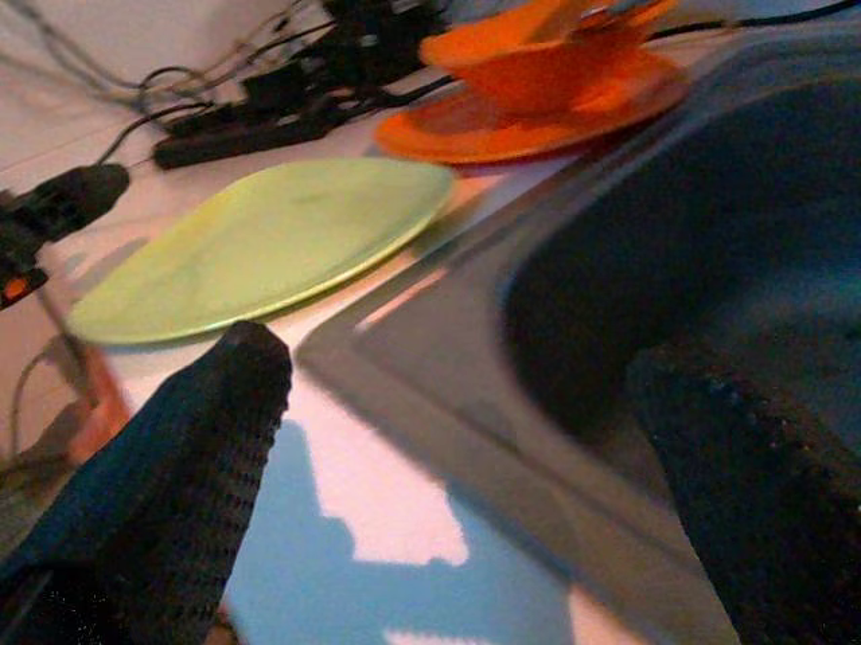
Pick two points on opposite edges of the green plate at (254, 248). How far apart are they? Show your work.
True span ≈ 23.2 cm
Opposite edges: (72, 328), (440, 167)
Span in pixels = sqrt((440 - 72)^2 + (328 - 167)^2) = 402 px
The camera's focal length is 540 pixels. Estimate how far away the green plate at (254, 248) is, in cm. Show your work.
Distance = focal length * true span / span in pixels = 540 * 23.2 / 402 = 31.2 cm
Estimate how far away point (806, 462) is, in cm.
6.0
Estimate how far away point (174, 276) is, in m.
0.336
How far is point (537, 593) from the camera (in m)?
0.127
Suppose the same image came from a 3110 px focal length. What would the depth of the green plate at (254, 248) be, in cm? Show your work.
Distance = focal length * true span / span in pixels = 3110 * 23.2 / 402 = 179.5 cm
